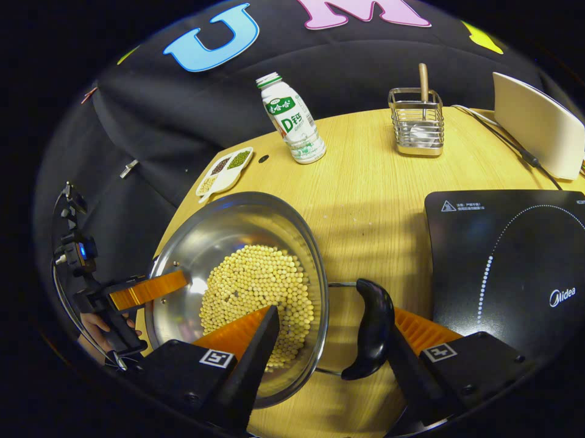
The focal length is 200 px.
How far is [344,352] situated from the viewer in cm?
13.5

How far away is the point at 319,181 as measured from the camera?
0.984ft

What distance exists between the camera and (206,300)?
0.243 metres

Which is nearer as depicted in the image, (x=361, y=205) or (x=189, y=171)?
(x=361, y=205)

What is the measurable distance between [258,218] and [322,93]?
0.504m

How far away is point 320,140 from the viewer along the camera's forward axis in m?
0.324

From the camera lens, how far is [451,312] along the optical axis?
82 millimetres

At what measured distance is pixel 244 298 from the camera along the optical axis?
21.8 cm

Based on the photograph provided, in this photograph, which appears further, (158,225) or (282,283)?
(158,225)

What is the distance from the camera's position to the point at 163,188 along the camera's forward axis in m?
0.809

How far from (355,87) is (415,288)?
0.592 metres

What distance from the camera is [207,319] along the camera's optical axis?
8.74 inches

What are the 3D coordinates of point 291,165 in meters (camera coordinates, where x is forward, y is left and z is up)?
(0.370, 0.004, 0.119)

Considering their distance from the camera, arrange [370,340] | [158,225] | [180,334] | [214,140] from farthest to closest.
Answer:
[158,225]
[214,140]
[180,334]
[370,340]

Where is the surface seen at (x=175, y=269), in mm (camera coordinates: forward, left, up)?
(253, 183, -85)

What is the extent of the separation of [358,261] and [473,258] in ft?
0.381

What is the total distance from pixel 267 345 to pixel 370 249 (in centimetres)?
14.7
